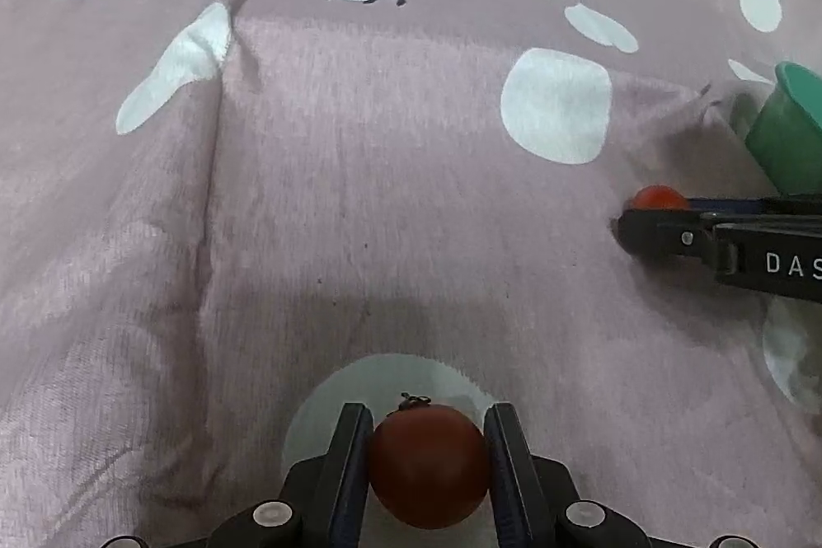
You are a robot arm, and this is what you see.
Can I get the width of the dark red tomato at <427, 458>? Use cm. Just the number.
2.8
What distance separates the dark red tomato at <427, 458> from the camera? Use cm. Just the number.
10.2
